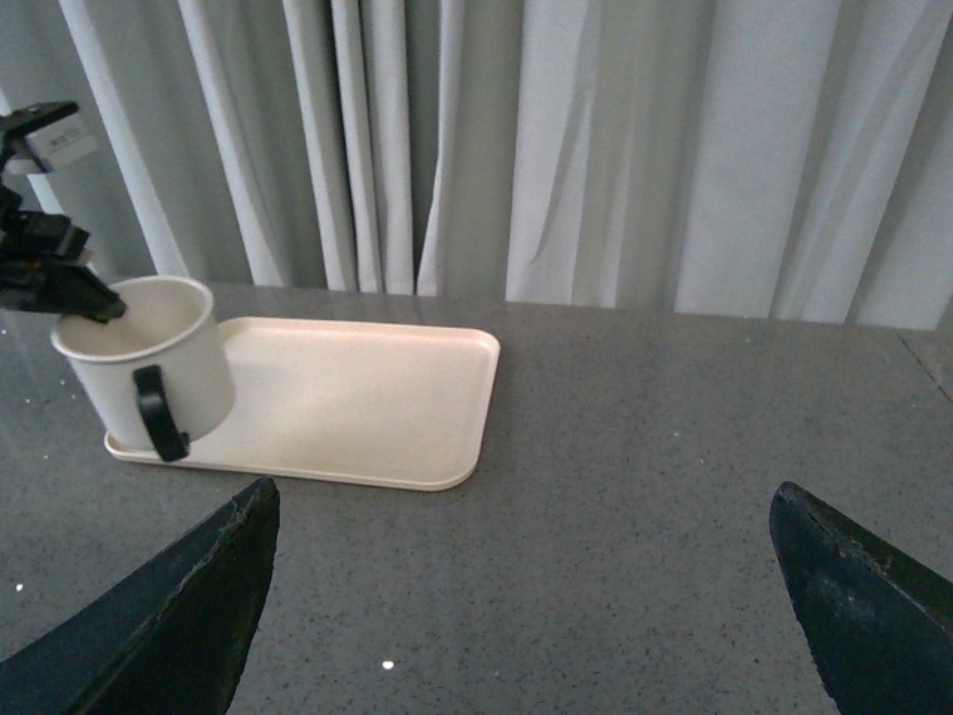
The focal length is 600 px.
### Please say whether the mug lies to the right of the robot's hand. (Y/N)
N.

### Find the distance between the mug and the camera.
0.356 m.

